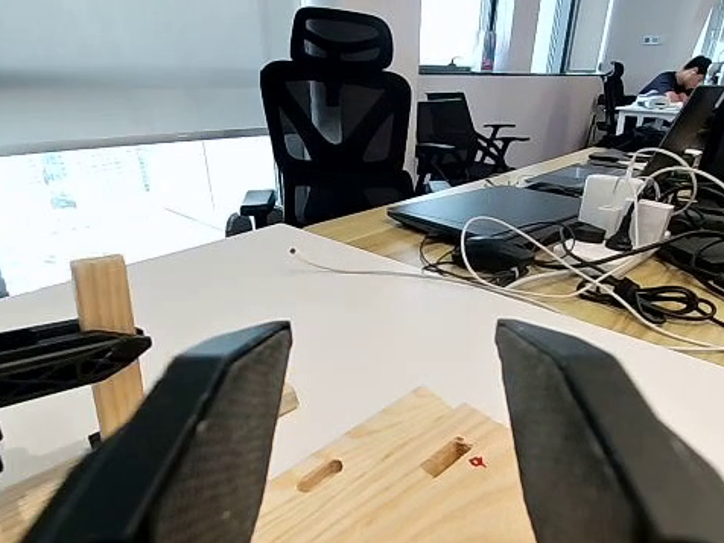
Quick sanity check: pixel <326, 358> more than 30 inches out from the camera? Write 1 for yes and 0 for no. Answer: 0
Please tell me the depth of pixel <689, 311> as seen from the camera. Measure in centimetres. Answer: Roughly 48.5 centimetres.
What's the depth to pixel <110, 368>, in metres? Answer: Roughly 0.258 metres.
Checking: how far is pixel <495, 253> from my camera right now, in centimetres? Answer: Roughly 59.7 centimetres.
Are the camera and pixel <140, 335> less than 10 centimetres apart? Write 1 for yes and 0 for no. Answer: 0
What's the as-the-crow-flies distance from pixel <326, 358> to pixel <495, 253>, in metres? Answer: Roughly 0.295 metres.
